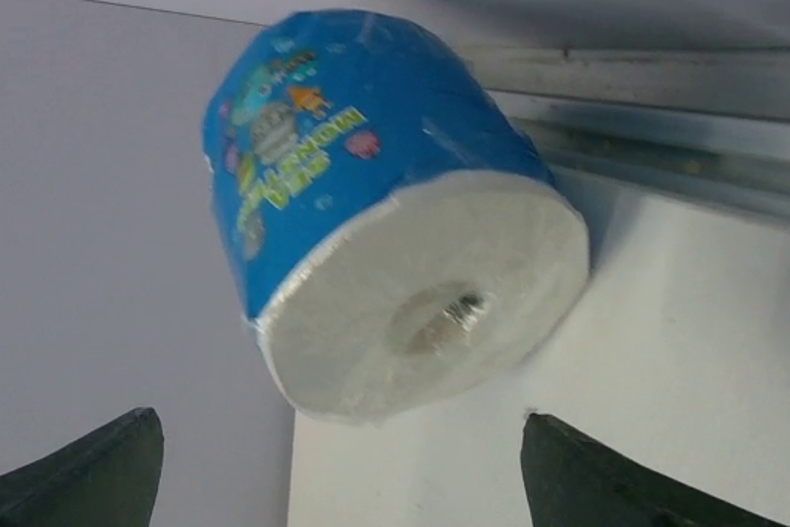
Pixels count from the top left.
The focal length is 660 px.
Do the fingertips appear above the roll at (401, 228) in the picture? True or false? false
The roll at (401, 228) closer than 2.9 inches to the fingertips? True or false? true
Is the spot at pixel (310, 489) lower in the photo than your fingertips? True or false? true
